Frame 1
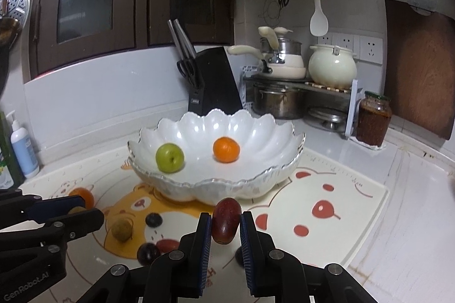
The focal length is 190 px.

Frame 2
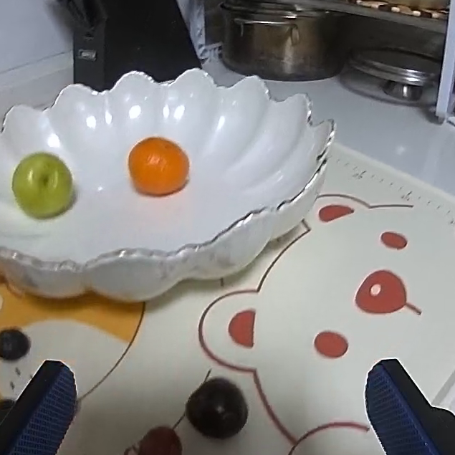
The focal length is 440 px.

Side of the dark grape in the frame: left.
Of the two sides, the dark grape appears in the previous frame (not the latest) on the left.
